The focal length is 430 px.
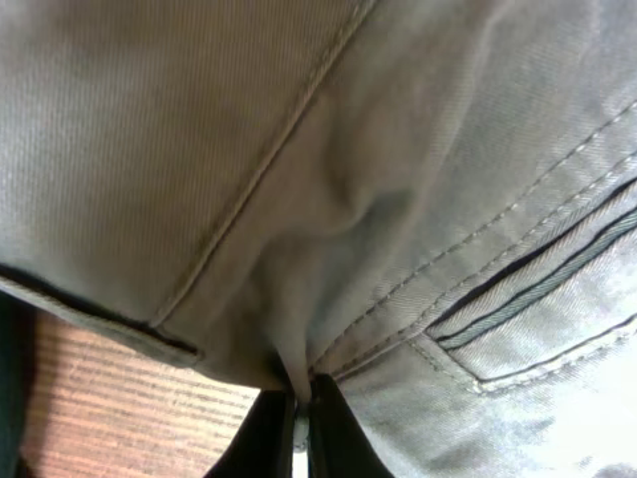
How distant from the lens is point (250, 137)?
77 millimetres

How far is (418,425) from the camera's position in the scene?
0.099 metres

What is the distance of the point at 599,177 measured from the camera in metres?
0.079

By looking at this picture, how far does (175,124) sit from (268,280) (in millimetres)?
35

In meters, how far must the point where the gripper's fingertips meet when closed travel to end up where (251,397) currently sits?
0.013

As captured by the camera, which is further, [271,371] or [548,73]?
[271,371]

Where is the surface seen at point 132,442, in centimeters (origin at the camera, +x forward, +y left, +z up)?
(10.7, 4.7, -5.2)

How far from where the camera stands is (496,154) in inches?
3.09

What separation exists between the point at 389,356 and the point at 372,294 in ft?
0.051

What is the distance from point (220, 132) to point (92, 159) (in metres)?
0.024

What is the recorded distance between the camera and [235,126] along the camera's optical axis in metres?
0.076

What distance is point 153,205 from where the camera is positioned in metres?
0.081

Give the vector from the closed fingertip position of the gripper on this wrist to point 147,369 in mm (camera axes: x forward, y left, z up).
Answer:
(4, 36, 4)

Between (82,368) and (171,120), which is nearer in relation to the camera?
(171,120)

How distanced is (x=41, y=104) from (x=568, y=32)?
0.291 ft

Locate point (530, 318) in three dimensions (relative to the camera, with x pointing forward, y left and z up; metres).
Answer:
(0.088, -0.043, -0.016)

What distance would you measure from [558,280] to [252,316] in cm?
6.1

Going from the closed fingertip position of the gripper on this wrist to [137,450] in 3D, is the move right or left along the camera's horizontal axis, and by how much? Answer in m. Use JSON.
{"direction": "left", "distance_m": 0.042}

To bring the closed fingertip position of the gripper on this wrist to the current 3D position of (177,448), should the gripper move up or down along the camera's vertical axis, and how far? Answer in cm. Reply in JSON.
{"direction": "down", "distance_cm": 1.9}

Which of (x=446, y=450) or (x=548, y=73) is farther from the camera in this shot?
(x=446, y=450)

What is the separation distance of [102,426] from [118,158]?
70 mm

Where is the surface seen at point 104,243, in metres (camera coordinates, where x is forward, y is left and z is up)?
(0.082, 0.042, -0.001)

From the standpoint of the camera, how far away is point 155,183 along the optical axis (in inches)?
3.13

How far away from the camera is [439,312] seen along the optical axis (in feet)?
0.290

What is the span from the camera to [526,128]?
7.7 cm
